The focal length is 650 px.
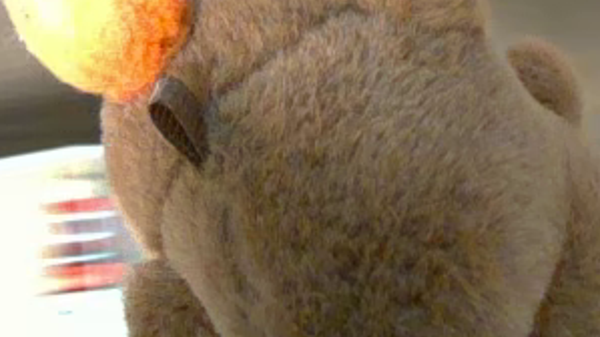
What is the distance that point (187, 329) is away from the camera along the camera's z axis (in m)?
0.08

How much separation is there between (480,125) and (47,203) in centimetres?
40.2

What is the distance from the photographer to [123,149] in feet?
0.28

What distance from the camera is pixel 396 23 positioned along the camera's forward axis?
0.249 ft

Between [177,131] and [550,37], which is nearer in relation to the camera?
[177,131]

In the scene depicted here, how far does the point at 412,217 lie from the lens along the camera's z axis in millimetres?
70

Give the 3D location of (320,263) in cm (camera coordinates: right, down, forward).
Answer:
(0.2, 1.0, 7.1)

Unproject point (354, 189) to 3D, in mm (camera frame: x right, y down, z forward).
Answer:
(6, 2, 72)

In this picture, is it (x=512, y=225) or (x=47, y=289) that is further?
(x=47, y=289)

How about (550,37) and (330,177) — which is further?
(550,37)

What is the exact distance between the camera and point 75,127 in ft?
1.43

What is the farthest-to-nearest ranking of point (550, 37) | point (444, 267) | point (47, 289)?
point (47, 289) > point (550, 37) > point (444, 267)

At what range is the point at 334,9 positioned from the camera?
3.09 inches

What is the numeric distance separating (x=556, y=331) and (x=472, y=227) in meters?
0.02

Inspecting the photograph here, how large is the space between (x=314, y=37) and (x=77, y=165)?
0.27m

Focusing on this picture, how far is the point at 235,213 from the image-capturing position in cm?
7.6

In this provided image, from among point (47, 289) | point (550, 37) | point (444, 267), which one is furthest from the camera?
point (47, 289)

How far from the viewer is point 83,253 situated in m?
0.37

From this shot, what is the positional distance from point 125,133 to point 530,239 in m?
0.05

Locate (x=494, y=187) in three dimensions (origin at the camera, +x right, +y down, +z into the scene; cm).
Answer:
(2.2, 0.2, 7.1)

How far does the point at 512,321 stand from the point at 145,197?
0.153 feet

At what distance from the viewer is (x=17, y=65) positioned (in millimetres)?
450

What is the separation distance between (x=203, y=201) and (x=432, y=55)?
32mm
